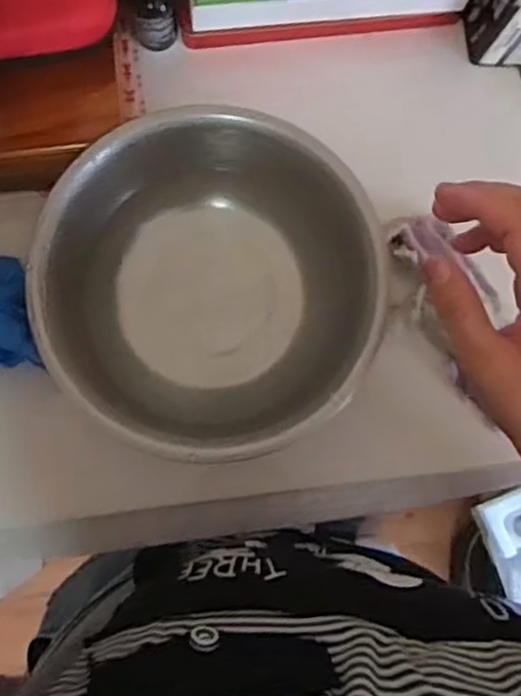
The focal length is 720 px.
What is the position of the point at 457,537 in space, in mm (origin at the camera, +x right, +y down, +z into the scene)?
(359, 339, 1386)

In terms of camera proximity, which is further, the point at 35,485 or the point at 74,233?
the point at 35,485

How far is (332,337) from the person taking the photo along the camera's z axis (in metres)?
0.47

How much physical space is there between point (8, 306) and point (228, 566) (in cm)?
20.2

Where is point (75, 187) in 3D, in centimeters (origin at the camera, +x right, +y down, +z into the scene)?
(-11.1, -9.6, 41.5)

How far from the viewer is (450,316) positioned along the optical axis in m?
0.34

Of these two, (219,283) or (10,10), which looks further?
(219,283)

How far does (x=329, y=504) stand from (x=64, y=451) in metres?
0.25

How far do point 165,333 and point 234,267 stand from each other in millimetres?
65

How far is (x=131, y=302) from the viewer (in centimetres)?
47.1

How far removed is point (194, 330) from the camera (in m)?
0.49

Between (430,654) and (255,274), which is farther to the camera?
(255,274)

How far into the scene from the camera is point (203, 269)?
487 millimetres

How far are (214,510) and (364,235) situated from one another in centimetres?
30.8

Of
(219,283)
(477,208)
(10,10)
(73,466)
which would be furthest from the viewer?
(73,466)

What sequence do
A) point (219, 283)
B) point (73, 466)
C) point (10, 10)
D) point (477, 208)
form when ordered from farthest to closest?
1. point (73, 466)
2. point (219, 283)
3. point (10, 10)
4. point (477, 208)

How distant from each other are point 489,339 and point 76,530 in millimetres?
362

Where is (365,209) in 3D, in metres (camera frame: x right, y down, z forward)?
(0.062, -0.082, 0.422)

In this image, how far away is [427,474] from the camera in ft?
2.19

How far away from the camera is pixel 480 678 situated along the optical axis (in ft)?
1.07

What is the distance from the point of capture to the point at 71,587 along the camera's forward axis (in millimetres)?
767

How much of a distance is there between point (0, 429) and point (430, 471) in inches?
14.69

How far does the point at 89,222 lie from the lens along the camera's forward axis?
1.413 ft
